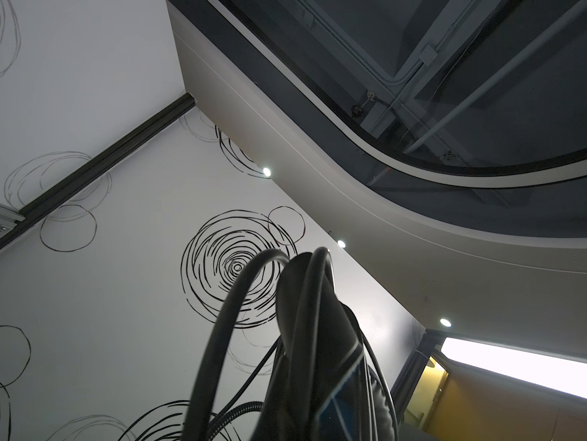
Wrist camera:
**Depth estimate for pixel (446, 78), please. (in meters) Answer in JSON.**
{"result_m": 1.7}

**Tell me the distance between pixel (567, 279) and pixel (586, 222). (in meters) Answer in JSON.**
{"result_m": 0.4}

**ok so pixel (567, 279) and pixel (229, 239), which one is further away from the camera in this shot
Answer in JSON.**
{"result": "pixel (567, 279)"}

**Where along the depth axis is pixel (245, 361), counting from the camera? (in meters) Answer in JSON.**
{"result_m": 0.6}

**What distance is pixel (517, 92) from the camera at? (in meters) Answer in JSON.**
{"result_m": 1.5}

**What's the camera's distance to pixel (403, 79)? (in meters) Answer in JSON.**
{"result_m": 1.8}

